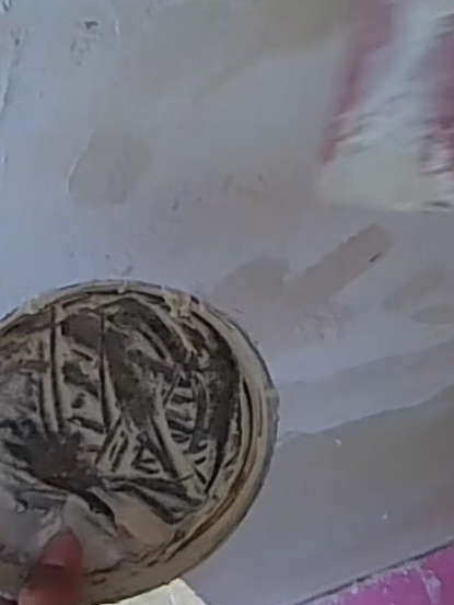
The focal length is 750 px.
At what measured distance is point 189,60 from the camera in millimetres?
283

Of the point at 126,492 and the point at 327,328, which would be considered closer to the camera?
the point at 126,492

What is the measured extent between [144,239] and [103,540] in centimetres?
14.2

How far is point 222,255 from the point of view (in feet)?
1.290

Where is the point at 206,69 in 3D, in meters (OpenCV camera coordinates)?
(-0.008, -0.088, 0.289)

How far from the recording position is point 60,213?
12.75 inches

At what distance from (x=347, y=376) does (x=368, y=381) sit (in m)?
0.028

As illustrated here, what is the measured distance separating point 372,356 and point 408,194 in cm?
26.9

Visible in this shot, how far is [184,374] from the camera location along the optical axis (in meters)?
0.339

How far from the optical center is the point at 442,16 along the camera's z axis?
239 millimetres

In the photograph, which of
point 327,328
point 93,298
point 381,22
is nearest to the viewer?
point 381,22

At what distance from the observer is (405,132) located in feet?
0.916

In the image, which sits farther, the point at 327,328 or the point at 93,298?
the point at 327,328

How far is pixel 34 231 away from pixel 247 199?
9.8 cm

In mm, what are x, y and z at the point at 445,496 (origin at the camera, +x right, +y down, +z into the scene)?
(318, 282, 1060)

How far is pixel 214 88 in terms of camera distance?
11.70 inches

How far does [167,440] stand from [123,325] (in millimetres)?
61

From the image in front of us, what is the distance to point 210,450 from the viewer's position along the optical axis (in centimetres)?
35.3

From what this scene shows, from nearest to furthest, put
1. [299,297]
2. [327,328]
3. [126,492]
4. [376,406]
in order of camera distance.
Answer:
[126,492] < [299,297] < [327,328] < [376,406]

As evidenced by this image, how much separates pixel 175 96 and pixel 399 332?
0.993 feet

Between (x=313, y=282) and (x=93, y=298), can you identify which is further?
(x=313, y=282)

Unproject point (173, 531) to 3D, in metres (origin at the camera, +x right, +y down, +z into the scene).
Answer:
(-0.026, 0.111, 0.360)

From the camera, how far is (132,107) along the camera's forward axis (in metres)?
0.292
